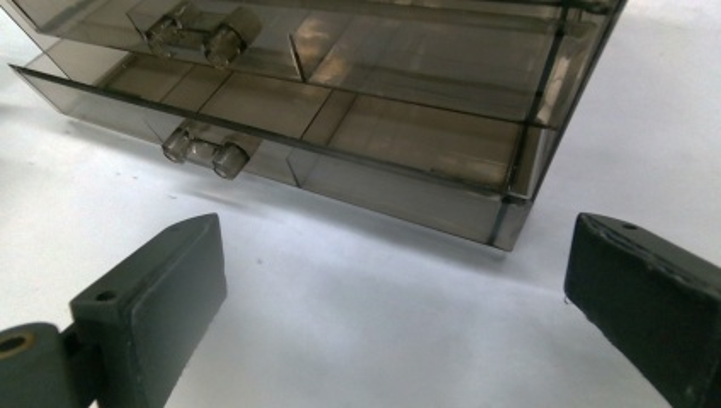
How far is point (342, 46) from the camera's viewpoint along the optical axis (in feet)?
0.354

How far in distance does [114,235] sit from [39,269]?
1.20 inches

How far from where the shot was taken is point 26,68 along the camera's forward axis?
0.168 meters

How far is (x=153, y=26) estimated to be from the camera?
124mm

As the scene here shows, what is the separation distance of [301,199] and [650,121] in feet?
0.458

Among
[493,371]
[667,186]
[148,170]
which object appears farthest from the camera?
[148,170]

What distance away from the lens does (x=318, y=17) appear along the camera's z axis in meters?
0.103

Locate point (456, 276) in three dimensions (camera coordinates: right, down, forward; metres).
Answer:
(0.031, 0.024, 0.121)

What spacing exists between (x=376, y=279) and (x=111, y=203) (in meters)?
0.122

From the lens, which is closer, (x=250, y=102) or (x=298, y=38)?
(x=298, y=38)

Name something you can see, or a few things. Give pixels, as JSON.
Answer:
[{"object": "clear handle", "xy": [204, 153]}]

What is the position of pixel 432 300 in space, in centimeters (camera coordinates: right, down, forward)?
(2.3, 3.1, 11.8)

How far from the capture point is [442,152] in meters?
0.146

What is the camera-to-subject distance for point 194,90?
0.187m

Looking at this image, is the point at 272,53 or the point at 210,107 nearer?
the point at 272,53

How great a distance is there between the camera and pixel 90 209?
0.522 feet

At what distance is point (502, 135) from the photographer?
145mm

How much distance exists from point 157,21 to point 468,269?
0.442 feet
